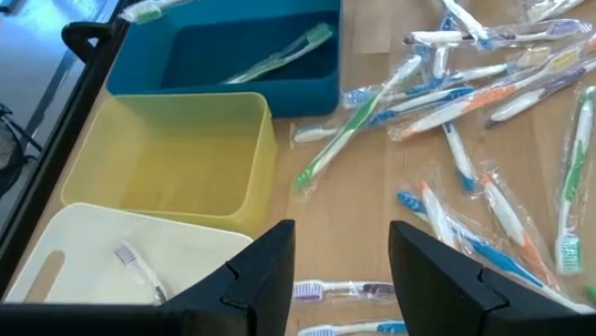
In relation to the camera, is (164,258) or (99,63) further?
(99,63)

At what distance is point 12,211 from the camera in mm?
404

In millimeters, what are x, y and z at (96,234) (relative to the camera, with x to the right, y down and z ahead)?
(-177, 59, 317)

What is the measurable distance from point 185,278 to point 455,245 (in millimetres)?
245

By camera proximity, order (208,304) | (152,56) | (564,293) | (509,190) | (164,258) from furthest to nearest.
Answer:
1. (152,56)
2. (164,258)
3. (509,190)
4. (564,293)
5. (208,304)

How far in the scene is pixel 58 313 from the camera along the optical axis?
3.6 cm

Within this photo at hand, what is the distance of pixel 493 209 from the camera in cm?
31.0

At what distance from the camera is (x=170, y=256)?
0.35 m

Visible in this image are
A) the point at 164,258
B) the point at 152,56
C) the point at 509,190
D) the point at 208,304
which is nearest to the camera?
the point at 208,304

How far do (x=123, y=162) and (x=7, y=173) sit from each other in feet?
4.88

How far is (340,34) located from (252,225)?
207mm

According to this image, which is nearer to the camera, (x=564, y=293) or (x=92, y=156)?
(x=564, y=293)

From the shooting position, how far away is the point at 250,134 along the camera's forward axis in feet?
1.31

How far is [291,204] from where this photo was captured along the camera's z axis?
1.163ft

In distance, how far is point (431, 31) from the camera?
1.379 feet

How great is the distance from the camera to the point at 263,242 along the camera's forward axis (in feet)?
0.29

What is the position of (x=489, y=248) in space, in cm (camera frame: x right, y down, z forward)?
(15.8, 6.7, 28.9)

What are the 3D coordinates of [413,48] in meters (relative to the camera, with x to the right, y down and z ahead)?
(0.135, -0.139, 0.414)

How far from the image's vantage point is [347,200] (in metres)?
0.34

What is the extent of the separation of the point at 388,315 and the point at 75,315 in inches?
11.42

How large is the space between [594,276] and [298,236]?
0.24 m

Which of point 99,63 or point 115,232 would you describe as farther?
point 99,63

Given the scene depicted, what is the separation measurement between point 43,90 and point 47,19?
60.2cm
